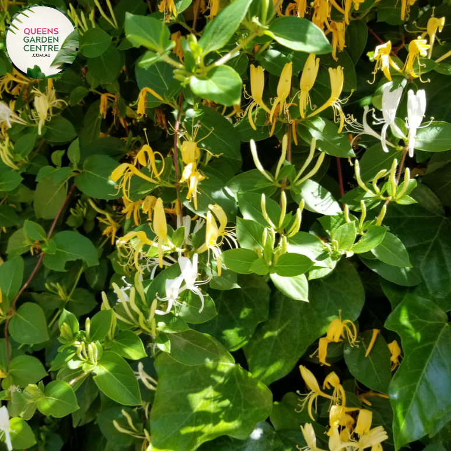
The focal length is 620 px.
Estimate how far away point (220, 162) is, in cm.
40.3
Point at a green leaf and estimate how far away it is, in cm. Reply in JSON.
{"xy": [315, 314], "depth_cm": 42.3}
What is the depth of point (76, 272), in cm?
52.2
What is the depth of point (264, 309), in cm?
42.9
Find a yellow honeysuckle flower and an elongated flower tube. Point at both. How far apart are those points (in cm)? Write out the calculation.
Yellow honeysuckle flower: at (160, 228), depth ≈ 34.2 cm
Elongated flower tube: at (415, 115), depth ≈ 34.8 cm
Difference in the image plane ≈ 15.6 cm
Depth difference = 34.8 − 34.2 = 0.6 cm
Distance = √(difference in the image plane² + depth difference²) = √(15.6² + 0.6²) = 15.6 cm
